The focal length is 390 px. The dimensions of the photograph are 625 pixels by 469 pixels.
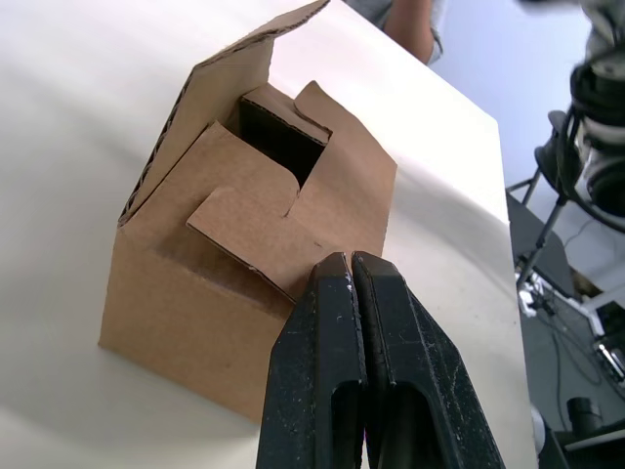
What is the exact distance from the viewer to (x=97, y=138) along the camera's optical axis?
180mm

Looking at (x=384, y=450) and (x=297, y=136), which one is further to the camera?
(x=297, y=136)

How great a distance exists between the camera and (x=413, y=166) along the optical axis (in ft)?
1.135

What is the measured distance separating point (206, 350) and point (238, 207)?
0.042m

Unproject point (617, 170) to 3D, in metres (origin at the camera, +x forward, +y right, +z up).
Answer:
(0.268, 0.217, 0.043)

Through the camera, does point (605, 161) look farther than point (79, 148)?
Yes

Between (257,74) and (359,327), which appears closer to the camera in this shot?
(359,327)

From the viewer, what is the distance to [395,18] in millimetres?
808

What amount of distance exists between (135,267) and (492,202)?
36.3cm

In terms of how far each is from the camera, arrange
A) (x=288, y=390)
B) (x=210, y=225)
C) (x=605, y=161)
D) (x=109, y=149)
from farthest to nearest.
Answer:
1. (x=605, y=161)
2. (x=109, y=149)
3. (x=210, y=225)
4. (x=288, y=390)

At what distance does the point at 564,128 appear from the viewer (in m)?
0.281

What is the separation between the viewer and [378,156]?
6.33 inches

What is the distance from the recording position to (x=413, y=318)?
0.067 meters

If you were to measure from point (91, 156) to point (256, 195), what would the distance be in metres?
0.108

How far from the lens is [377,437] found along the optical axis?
61mm

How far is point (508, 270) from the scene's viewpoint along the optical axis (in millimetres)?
305

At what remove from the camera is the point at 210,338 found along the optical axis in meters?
0.103

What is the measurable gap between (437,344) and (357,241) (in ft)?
0.183

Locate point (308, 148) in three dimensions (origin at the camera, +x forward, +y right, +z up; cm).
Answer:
(14.5, -0.1, 3.1)

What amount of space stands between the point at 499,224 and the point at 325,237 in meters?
0.297

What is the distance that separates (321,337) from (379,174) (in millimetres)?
102

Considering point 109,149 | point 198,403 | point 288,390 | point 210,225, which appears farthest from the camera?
point 109,149

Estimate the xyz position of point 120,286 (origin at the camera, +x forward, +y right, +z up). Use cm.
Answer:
(9.8, -4.8, -1.4)
